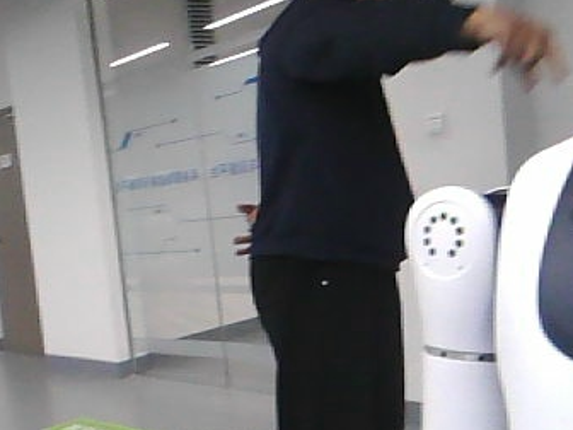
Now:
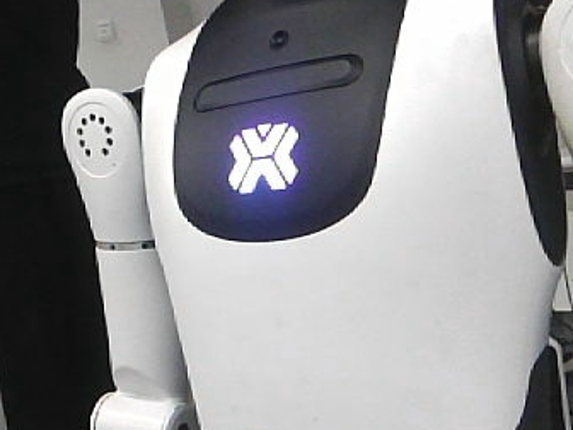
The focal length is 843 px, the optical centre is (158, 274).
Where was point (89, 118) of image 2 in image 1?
[439, 217]
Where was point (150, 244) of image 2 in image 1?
[490, 358]
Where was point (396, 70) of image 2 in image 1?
out of view
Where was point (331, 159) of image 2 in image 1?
out of view
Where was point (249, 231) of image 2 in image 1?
out of view
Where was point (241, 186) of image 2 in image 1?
out of view
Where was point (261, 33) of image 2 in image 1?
out of view
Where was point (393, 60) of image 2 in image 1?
out of view
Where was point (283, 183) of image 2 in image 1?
out of view
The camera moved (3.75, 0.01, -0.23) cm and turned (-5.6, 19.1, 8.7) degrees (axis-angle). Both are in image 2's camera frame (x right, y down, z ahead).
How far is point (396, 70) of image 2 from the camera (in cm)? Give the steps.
Match in image 1: out of view, so can't triangulate
Depth by eye ≈ 55.1 cm
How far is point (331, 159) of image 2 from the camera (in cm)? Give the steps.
Match in image 1: out of view, so can't triangulate
Depth by eye ≈ 55.6 cm
